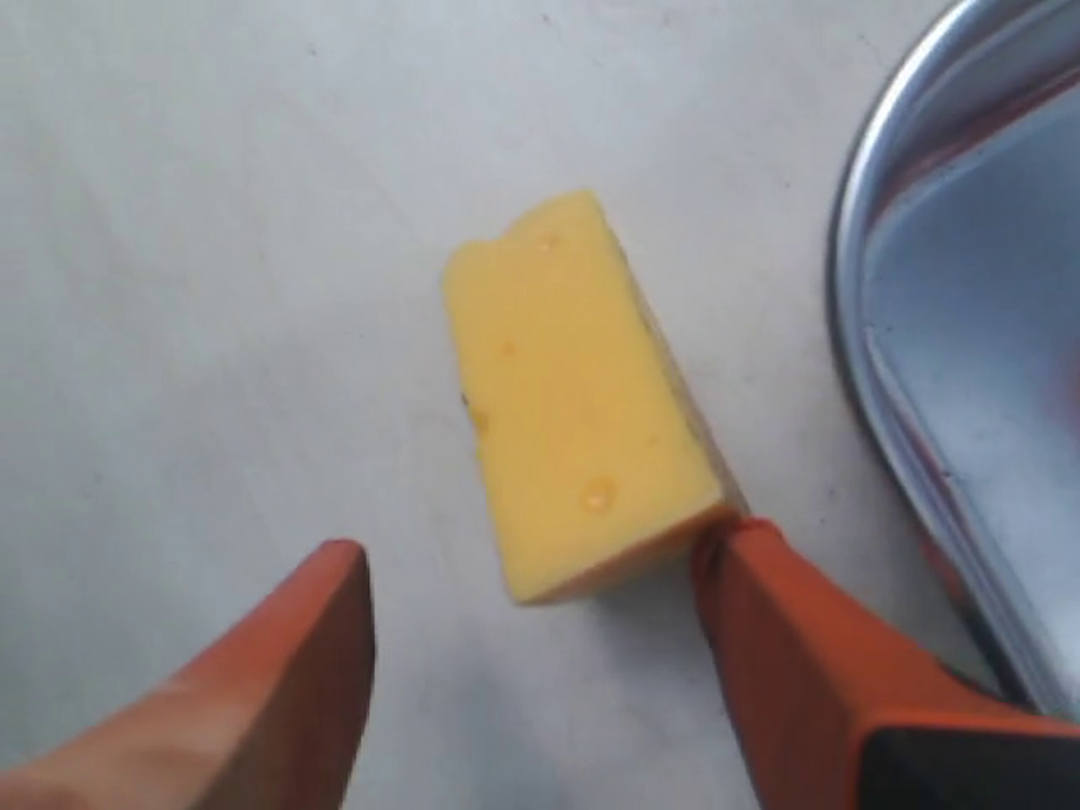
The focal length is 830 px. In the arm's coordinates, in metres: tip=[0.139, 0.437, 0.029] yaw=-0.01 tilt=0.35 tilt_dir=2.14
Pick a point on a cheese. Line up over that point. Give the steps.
Cheese: at (604, 476)
Spot straight below the gripper: (548, 602)
Gap right in the image: about 0.009 m
Gap up in the image: about 0.021 m
Image right, in the arm's axes = (cos(yaw), sin(yaw)) = (cos(-0.01), sin(-0.01)) = (1.000, -0.010)
Image up, in the arm's axes = (-sin(yaw), cos(yaw)) = (0.010, 1.000)
Move = gap right * image right + gap up * image up = 0.009 * (1.000, -0.010) + 0.021 * (0.010, 1.000) = (0.009, 0.021) m
New position = tip + move = (0.139, 0.437) + (0.009, 0.021) = (0.148, 0.458) m
Distance to move = sqrt(0.009^2 + 0.021^2) = 0.023 m
Lined up already (within 0.02 m)? 0.023 >= 0.02, so no
